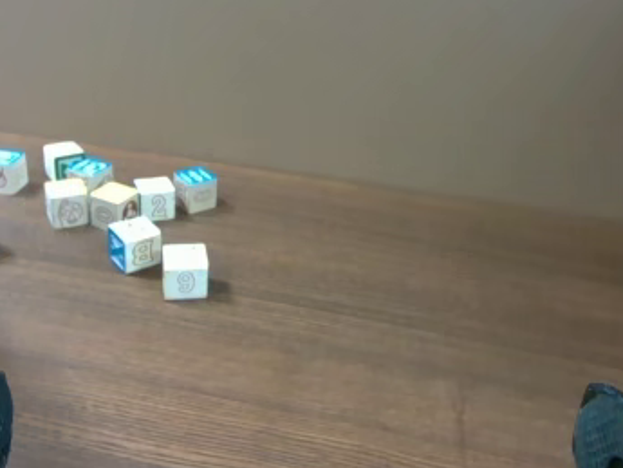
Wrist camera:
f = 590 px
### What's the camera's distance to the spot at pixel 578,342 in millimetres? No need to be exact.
Around 431 mm.

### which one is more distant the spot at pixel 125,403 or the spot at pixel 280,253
The spot at pixel 280,253.

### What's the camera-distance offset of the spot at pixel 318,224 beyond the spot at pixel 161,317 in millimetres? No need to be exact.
Around 141 mm.

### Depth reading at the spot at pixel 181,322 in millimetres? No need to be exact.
Around 397 mm.

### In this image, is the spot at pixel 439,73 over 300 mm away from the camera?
Yes.

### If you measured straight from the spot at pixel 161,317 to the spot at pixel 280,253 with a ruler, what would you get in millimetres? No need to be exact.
Around 124 mm.

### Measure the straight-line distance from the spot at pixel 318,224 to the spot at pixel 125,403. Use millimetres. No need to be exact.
Around 259 mm.

